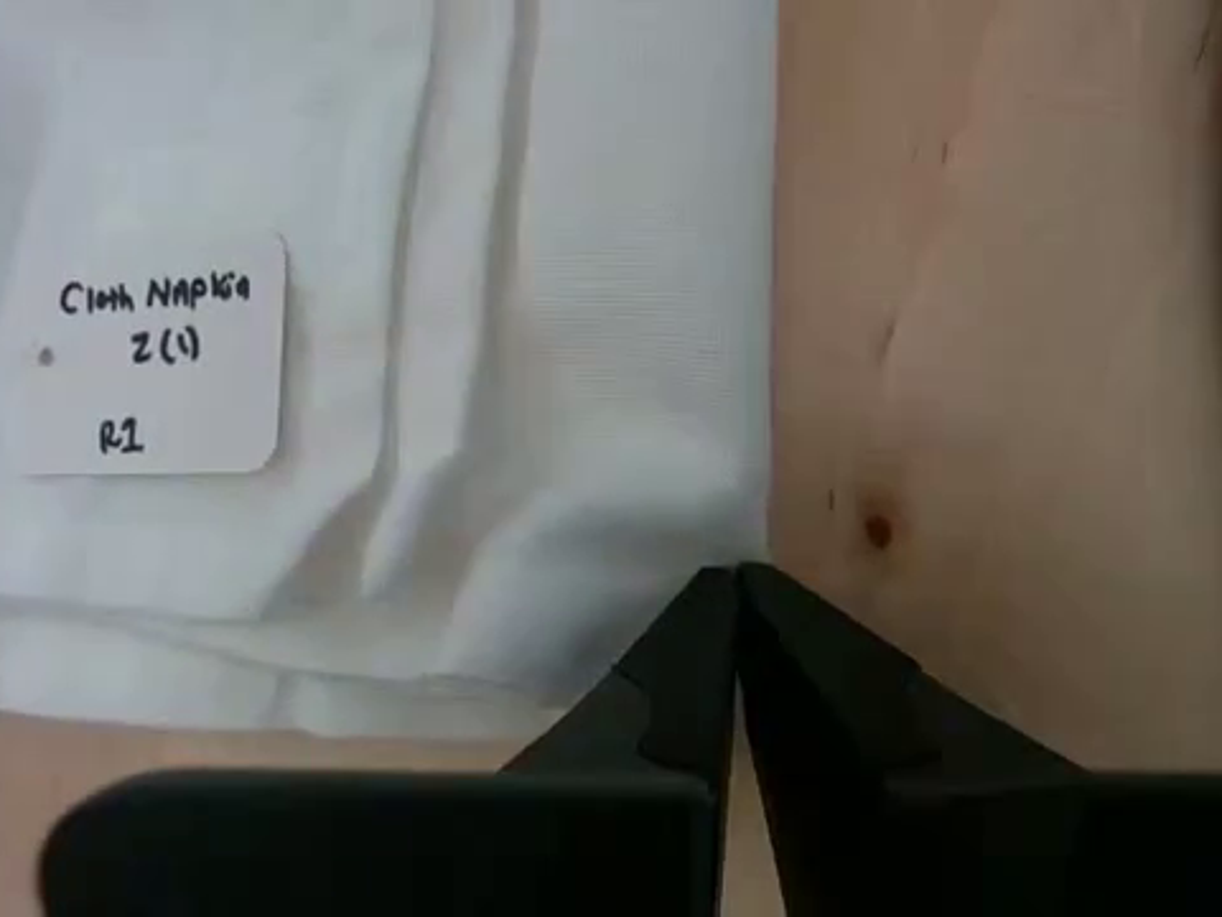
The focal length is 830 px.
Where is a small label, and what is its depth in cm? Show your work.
Location: (143, 329)
Endpoints: (145, 245), (145, 472)
Size in the image = 472 - 245 = 227 px
True size ≈ 3.4 cm
Depth = focal length × true size / size in the image = 830 × 3.4 / 227 = 12.4 cm
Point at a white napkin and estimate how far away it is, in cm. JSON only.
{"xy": [495, 156], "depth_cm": 11.1}
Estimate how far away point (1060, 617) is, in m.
0.094
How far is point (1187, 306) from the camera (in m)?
0.091
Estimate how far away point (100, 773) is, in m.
0.125
